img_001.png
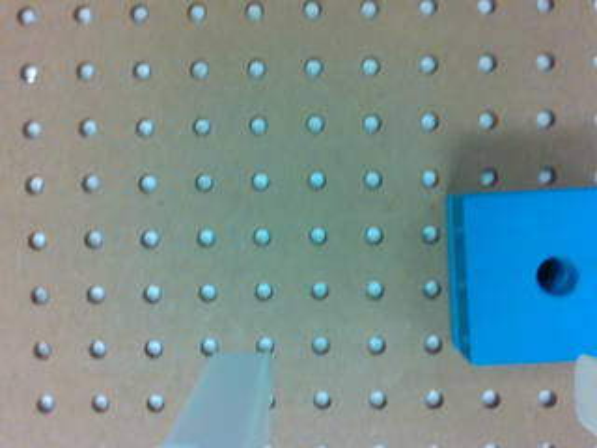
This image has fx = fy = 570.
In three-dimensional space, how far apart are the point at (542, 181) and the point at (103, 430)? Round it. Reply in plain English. roughly 23 cm
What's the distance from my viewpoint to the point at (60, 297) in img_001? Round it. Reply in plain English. It's roughly 26 cm from the lens.
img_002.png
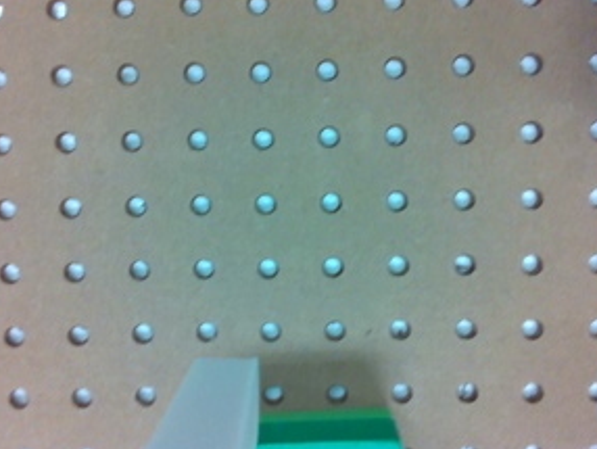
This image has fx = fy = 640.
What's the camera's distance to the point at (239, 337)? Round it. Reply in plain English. The depth is 25 cm.
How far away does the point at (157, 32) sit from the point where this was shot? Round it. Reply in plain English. 24 cm from the camera.
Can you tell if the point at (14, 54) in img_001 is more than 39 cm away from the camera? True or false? false
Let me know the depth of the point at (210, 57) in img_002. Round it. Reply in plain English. Around 24 cm.
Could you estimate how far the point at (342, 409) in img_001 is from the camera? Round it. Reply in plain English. It's roughly 26 cm from the lens.
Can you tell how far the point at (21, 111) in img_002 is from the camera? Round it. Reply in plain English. I'd estimate 25 cm.
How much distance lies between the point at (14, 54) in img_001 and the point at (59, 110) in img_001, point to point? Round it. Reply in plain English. Best guess: 3 cm.
